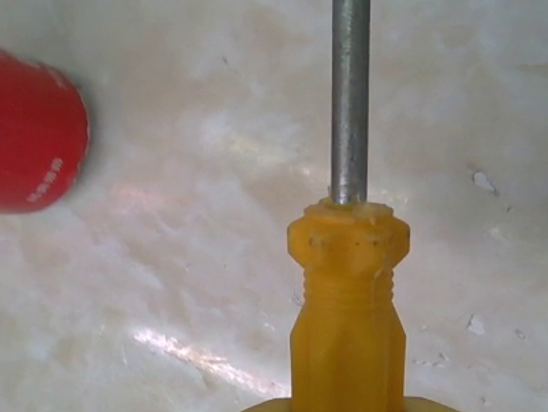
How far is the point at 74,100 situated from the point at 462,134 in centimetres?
15.6

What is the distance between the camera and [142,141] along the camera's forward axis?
0.24 metres

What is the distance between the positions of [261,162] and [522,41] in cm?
11.0

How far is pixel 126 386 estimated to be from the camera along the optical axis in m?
0.24

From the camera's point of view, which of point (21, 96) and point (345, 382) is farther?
point (21, 96)

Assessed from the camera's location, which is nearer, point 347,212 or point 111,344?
point 347,212

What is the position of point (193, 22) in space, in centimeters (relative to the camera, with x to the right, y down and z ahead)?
(-3.3, -7.6, 23.1)

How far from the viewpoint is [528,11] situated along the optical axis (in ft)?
0.62

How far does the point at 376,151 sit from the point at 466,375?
0.09 metres

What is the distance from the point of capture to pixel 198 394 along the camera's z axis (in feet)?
0.75

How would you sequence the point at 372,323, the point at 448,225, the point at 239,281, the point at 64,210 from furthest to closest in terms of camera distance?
the point at 64,210, the point at 239,281, the point at 448,225, the point at 372,323

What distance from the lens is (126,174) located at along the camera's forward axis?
240mm

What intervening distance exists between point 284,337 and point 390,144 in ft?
0.29

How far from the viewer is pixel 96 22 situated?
245mm

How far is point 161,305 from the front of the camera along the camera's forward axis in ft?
0.77

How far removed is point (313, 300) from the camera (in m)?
0.08

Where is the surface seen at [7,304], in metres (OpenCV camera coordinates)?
(-0.120, 0.045, 0.257)
